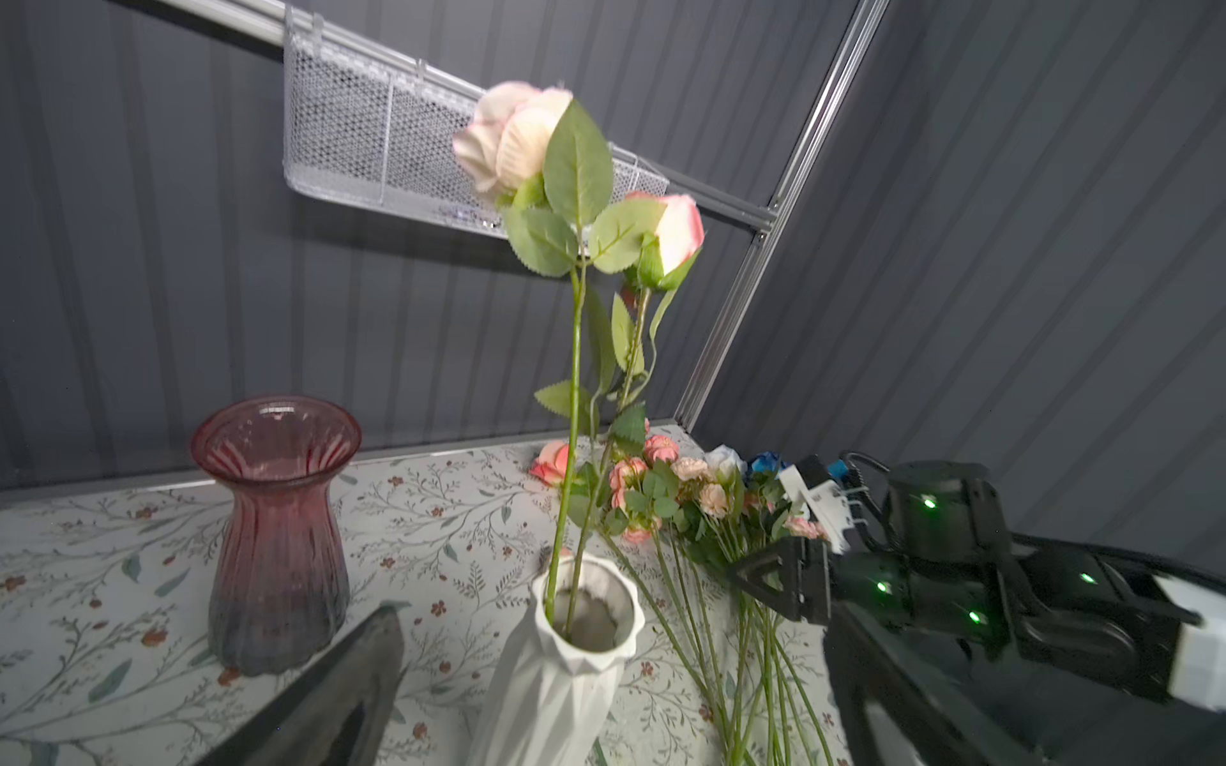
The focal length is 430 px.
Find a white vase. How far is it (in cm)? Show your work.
Position in the image: (555, 682)
Endpoints: (504, 648), (613, 695)
Size in the image = √((613 - 504)² + (695 - 648)²) = 119 px
True size ≈ 7.2 cm
Depth = focal length · true size / size in the image = 430 · 7.2 / 119 = 26.0 cm
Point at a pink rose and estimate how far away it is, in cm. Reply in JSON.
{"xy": [546, 469], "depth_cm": 67.0}
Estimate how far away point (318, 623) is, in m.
0.38
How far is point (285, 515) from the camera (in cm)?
31.6
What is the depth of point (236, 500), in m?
0.31
